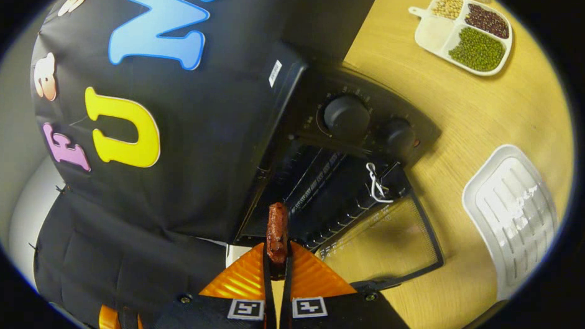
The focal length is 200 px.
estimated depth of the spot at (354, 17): 35.3 cm
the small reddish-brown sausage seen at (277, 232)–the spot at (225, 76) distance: 48.3 cm
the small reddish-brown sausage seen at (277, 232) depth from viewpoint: 11.8 cm
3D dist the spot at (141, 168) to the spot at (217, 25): 56.9 cm
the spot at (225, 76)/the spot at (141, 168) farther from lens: the spot at (141, 168)
